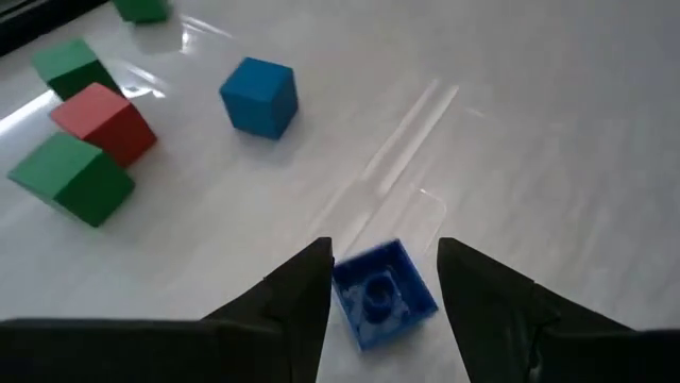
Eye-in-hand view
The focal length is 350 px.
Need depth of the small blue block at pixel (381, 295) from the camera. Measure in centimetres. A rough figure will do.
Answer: 15
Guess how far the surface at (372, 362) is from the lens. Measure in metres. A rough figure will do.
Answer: 0.14
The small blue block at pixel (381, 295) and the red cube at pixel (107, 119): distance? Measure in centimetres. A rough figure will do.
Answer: 16
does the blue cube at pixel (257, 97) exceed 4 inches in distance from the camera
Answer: yes
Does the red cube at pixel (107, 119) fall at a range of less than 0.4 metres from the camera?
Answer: yes
